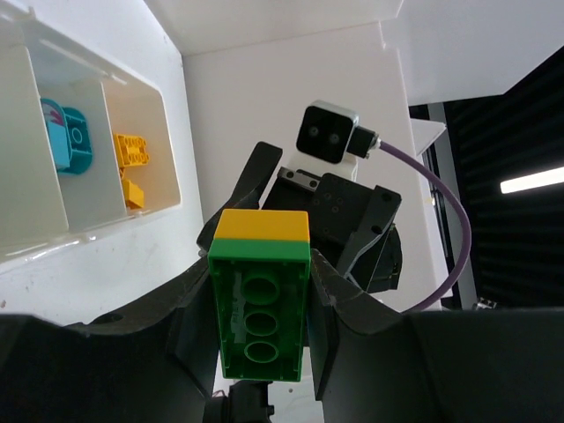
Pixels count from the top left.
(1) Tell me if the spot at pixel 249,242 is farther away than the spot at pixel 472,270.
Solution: No.
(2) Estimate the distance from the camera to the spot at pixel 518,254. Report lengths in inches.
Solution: 138.5 inches.
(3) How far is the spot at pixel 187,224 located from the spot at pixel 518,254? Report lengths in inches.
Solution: 152.0 inches.
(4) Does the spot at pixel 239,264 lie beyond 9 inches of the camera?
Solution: No.
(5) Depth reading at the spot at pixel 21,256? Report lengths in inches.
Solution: 6.7 inches.
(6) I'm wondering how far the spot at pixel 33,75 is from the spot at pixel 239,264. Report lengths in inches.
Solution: 8.7 inches.
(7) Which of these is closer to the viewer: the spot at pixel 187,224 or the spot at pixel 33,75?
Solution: The spot at pixel 33,75.
